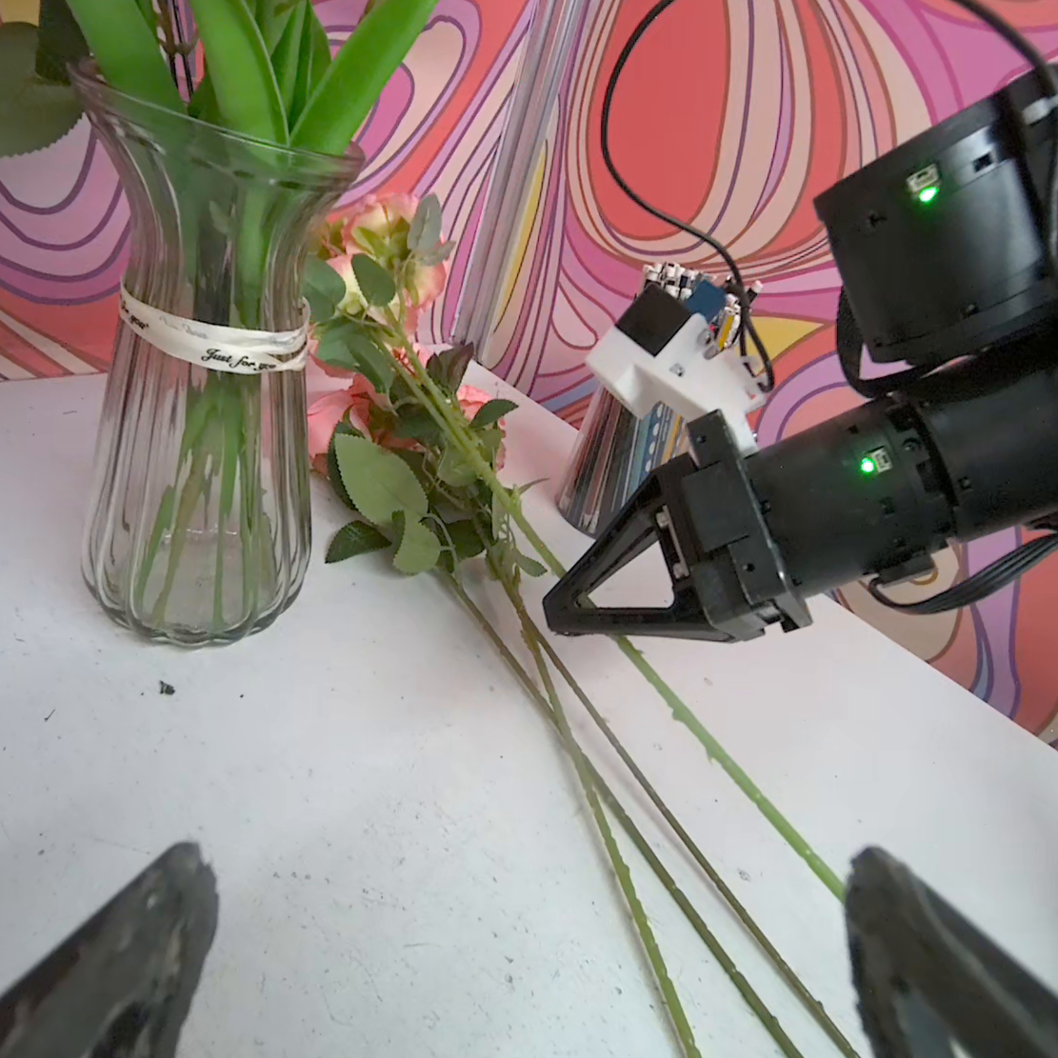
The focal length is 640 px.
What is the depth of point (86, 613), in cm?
30.7
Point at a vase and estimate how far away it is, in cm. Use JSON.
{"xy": [199, 519], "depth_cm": 27.6}
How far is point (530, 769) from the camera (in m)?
0.32
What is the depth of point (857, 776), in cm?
39.2
